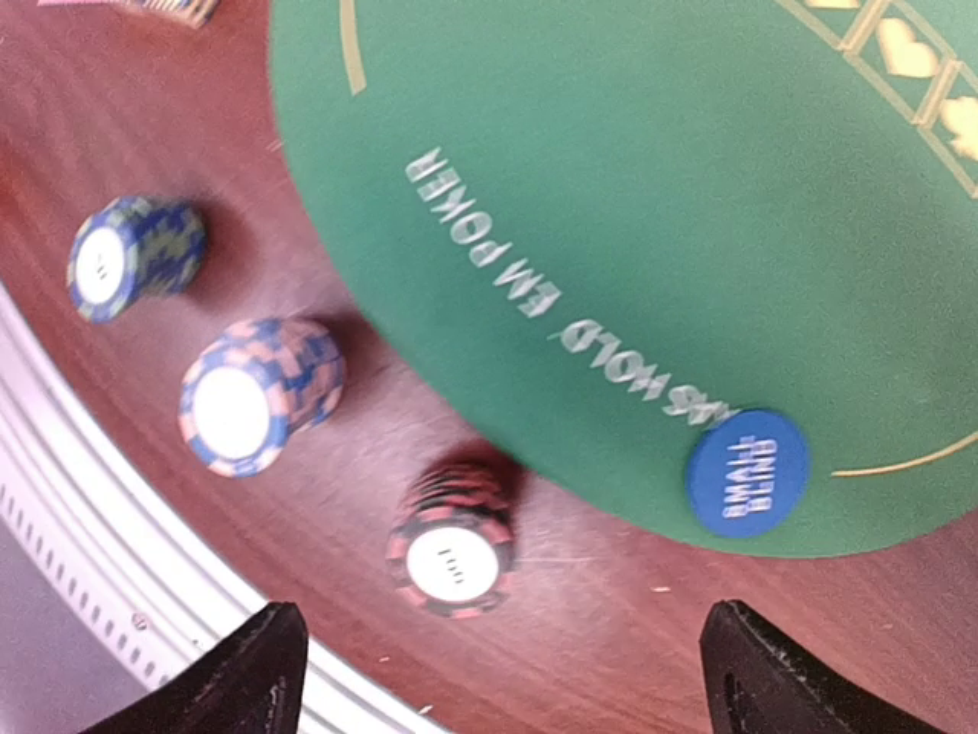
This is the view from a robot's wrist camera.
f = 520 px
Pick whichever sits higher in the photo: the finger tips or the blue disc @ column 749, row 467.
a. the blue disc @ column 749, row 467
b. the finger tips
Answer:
a
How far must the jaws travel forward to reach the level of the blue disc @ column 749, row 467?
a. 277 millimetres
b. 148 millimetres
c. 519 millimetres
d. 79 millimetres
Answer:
d
